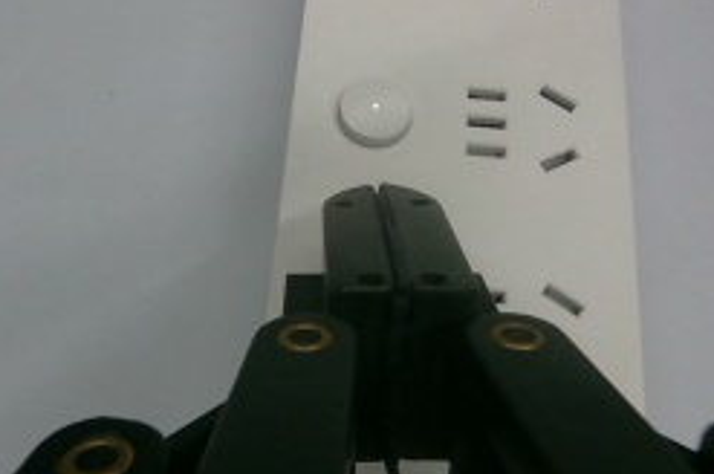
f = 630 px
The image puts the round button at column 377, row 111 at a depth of five inches.
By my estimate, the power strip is five inches from the camera.
